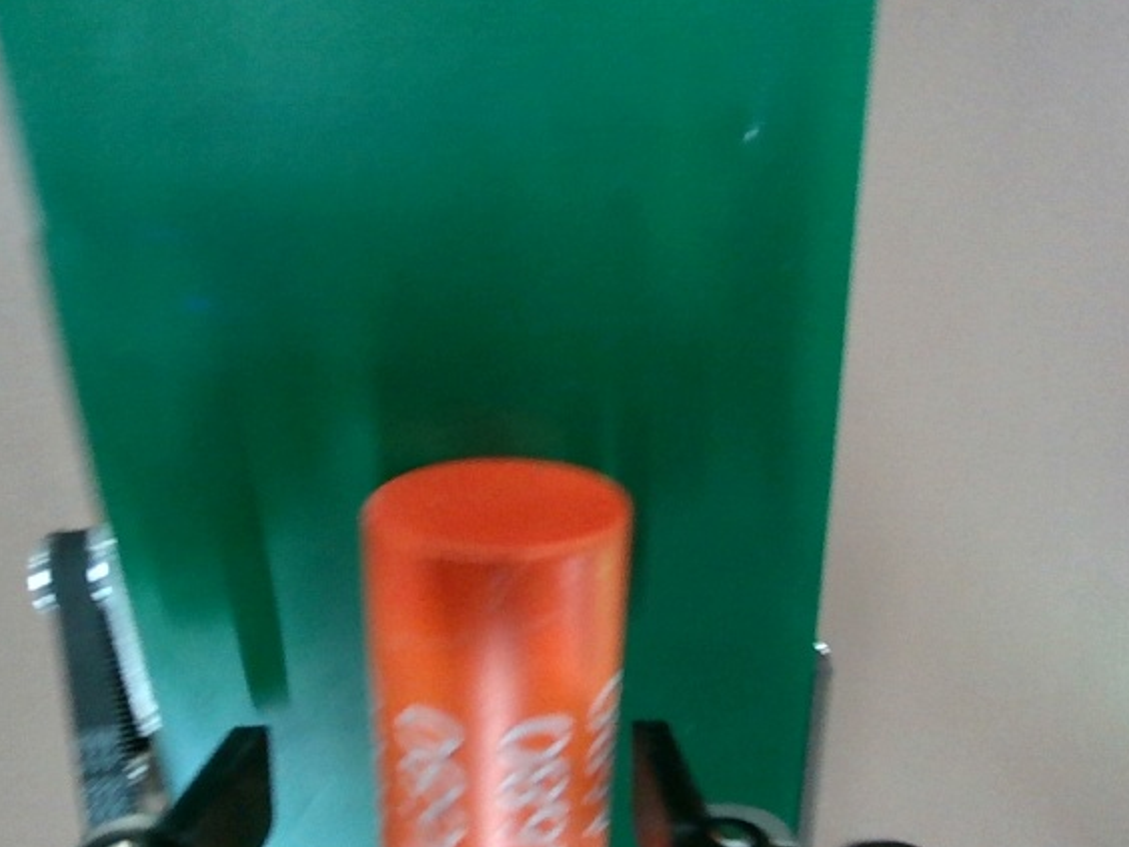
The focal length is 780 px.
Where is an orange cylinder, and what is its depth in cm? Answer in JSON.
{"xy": [493, 557], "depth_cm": 12.0}
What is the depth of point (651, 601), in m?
0.169
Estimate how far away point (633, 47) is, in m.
0.134
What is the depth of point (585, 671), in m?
0.126
